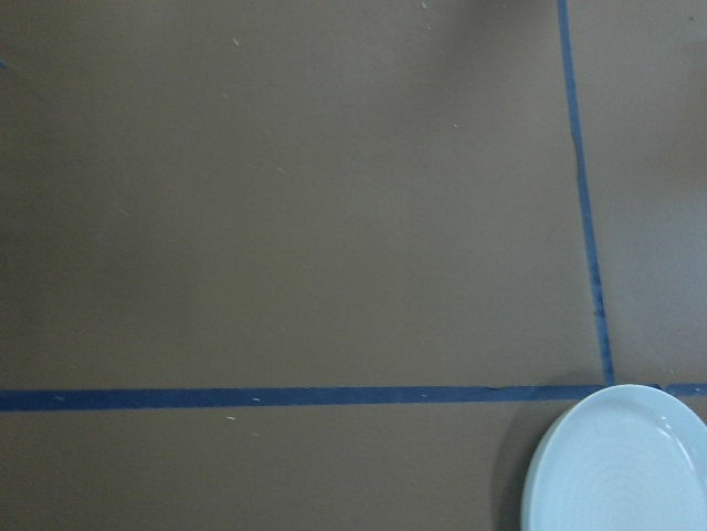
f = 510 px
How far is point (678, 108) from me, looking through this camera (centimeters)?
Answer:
45.9 cm
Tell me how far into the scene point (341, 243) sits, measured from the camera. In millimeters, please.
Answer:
321 mm
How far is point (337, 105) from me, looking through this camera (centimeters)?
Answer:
33.9 cm
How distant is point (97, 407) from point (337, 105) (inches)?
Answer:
9.0 in
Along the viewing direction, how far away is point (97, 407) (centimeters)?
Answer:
25.7 cm
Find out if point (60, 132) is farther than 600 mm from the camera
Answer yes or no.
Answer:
no
